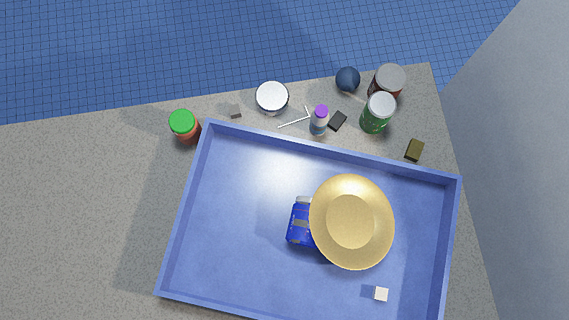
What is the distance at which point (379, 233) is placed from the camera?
95.1 centimetres

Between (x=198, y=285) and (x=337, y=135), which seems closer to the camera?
(x=198, y=285)

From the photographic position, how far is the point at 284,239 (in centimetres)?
97.8

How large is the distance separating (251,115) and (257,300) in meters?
0.44

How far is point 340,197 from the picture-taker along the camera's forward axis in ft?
3.11

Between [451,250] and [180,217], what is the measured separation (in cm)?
59.1

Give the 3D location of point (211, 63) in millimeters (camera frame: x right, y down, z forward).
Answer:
(-325, -432, 1902)

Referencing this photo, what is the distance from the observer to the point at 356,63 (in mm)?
1903

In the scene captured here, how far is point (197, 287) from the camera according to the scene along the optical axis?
3.122ft

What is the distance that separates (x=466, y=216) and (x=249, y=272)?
0.53 m

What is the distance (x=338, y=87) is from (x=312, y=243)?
1.293ft

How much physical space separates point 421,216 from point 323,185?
0.850 ft

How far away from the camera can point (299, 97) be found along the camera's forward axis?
1.07 m

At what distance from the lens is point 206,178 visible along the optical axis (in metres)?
1.01

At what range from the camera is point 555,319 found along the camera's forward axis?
0.94 metres

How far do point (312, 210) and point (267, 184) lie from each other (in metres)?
0.15

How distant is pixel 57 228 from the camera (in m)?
0.99

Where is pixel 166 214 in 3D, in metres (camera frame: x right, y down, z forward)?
(-0.277, 0.127, 0.996)

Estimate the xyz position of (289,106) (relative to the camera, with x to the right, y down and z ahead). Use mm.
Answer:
(12, -135, 1064)
